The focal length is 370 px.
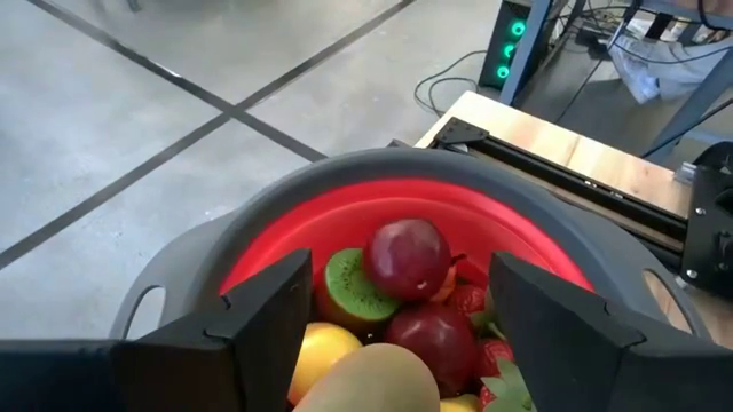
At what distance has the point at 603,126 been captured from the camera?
1617 millimetres

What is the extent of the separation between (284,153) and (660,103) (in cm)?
177.6

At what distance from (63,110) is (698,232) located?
2.420 metres

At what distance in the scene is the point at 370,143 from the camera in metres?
1.764

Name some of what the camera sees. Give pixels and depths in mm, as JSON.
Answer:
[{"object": "strawberry", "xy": [470, 300], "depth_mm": 201}, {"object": "kiwi slice", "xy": [348, 285], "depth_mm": 201}]

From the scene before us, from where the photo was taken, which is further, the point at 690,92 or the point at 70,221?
the point at 690,92

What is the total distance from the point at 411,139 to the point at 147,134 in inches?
49.60

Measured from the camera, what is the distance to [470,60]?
7.504ft

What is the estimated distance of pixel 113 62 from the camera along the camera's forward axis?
6.937 feet

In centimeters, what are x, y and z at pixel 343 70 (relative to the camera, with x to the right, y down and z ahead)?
(-15.0, -80.9, 216.1)

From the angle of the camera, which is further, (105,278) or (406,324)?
(105,278)

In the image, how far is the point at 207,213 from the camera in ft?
4.817

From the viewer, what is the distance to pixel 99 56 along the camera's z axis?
2141 mm

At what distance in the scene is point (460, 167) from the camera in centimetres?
20.8

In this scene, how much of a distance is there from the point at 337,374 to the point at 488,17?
3.008 metres

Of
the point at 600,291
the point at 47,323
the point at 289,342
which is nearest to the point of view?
the point at 289,342

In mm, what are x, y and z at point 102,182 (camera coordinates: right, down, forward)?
(-1119, -111, 1544)

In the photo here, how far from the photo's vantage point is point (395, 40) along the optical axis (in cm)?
239.4
